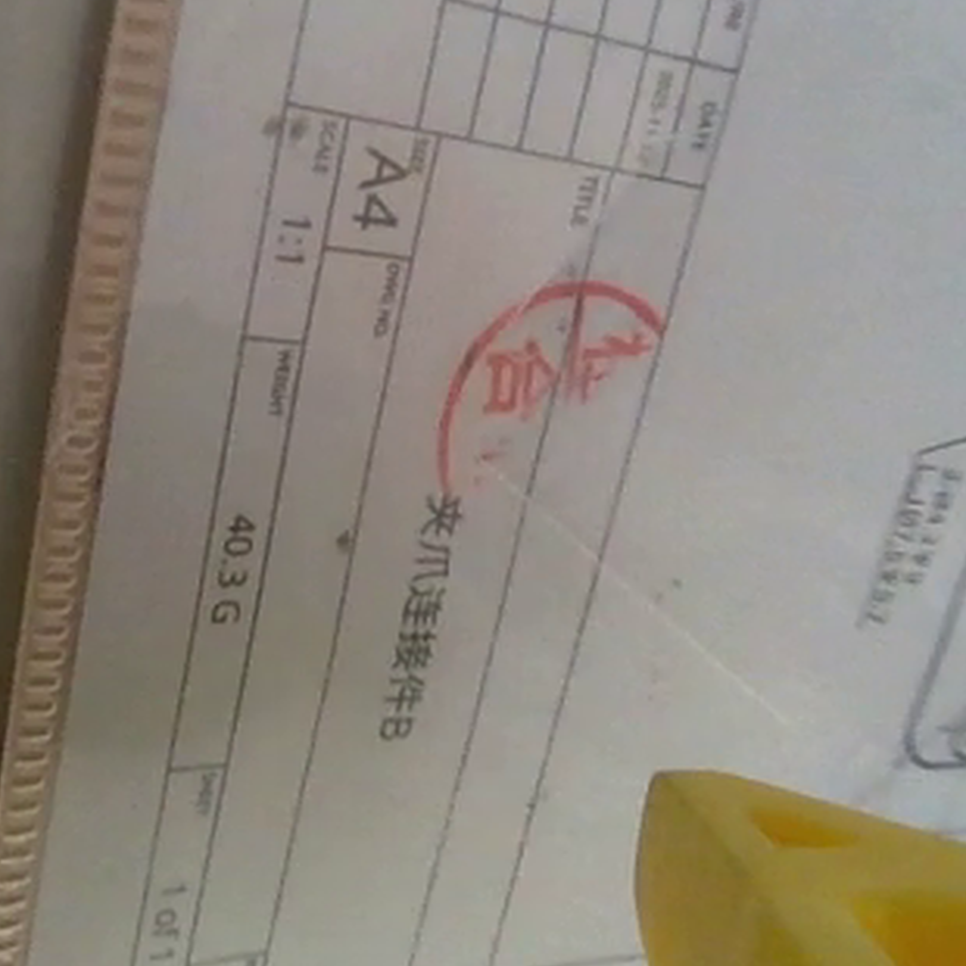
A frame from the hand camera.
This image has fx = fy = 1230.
* **the red stamp major axis length:** 20 mm
* **the white printed paper sheet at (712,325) depth estimate:** 108 mm
* **distance from camera to the red stamp:** 103 mm
